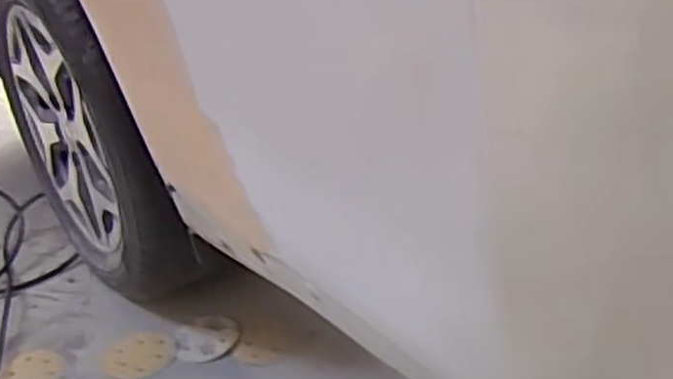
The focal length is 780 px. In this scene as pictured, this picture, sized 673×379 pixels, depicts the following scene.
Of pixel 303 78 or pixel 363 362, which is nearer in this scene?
pixel 303 78

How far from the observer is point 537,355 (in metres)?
0.564

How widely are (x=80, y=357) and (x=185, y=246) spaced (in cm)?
35.5

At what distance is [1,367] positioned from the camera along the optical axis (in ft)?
4.837

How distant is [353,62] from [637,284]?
0.879 feet

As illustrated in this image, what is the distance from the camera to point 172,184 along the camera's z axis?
3.670 feet

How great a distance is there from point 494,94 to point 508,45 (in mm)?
42

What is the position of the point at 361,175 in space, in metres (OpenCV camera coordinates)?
(0.022, -0.012, 0.667)

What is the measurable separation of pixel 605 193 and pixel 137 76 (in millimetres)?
763

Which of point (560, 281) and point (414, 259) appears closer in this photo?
point (560, 281)

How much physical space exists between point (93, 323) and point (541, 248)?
1198 millimetres

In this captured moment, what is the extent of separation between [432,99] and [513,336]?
0.187m

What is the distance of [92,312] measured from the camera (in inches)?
62.62

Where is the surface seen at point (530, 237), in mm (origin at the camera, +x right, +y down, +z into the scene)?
(141, 35, 559)

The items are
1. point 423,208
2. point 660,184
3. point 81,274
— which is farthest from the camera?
point 81,274

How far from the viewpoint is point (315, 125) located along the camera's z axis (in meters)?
0.695

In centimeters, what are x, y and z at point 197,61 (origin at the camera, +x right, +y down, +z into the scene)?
(-14.6, -13.5, 82.5)

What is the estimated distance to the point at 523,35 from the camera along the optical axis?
48.8 cm

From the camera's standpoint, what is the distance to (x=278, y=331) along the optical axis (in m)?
1.437

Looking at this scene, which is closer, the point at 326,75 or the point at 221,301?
the point at 326,75

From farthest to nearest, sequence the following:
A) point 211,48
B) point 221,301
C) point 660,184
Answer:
point 221,301 > point 211,48 > point 660,184

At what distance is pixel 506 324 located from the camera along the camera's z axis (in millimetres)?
582

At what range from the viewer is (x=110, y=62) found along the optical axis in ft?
3.668
